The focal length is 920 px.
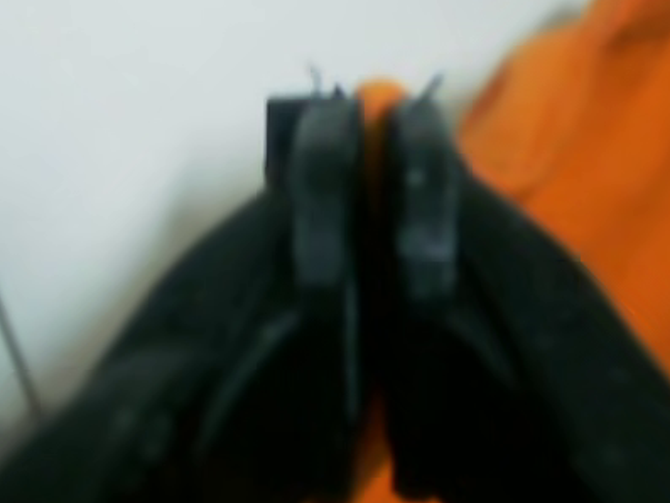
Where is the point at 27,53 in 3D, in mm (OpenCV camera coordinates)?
(-53, -35, 161)

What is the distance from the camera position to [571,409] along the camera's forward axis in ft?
0.232

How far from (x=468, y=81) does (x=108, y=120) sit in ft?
0.268

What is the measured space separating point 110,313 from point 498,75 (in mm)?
103

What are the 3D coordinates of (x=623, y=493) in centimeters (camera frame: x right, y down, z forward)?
(2.0, 1.7, 6.3)

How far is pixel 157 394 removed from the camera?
0.077m

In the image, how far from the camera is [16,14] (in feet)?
0.527

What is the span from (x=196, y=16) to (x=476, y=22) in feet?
0.220

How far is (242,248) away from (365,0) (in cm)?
11.4

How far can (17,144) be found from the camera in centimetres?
16.0

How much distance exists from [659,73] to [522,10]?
1.80 inches

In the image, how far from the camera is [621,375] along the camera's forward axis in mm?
74

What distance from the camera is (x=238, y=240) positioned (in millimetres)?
96

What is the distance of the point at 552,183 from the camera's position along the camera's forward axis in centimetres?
21.3

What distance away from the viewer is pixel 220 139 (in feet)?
0.581

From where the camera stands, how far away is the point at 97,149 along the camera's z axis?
166mm

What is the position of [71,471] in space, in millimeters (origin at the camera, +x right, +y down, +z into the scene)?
(-19, 16, 70)
